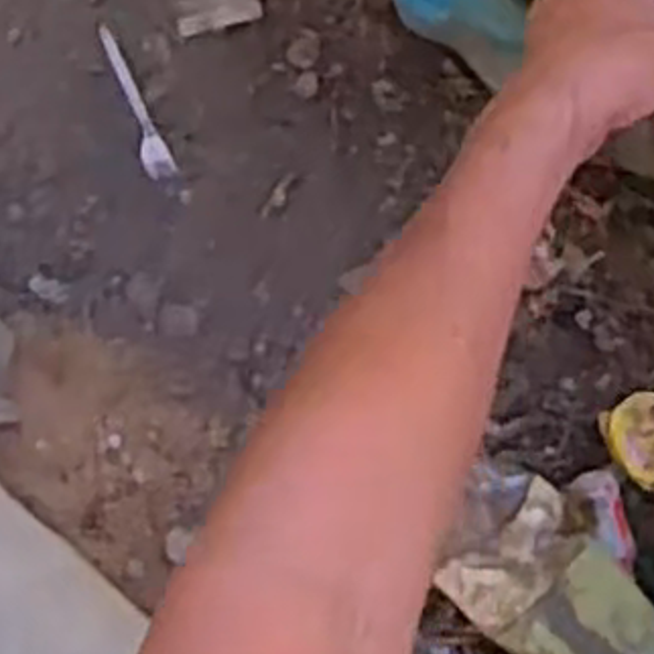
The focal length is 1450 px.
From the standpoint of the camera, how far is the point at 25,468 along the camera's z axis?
126.5 centimetres

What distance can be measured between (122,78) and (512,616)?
54.9 cm

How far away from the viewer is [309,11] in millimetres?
1184

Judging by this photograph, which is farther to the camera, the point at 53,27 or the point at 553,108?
the point at 53,27

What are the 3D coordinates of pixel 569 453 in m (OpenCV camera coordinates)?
(0.206, 0.107, 1.217)

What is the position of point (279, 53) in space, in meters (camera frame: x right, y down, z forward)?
(-0.038, -0.224, 1.198)

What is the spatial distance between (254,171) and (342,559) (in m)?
0.894

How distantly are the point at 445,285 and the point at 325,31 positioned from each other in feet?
2.718

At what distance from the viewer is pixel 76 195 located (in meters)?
1.237

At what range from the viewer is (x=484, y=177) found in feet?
1.404

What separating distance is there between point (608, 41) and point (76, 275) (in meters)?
0.838

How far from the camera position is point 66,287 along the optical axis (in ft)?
4.100

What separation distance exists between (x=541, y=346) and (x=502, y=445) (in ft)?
0.297

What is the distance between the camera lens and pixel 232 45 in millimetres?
1200

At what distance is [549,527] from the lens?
1.178 metres

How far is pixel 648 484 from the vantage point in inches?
46.43

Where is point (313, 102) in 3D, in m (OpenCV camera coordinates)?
(-0.010, -0.185, 1.202)

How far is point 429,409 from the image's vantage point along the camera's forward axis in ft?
1.234

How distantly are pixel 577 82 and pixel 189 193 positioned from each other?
0.802 m
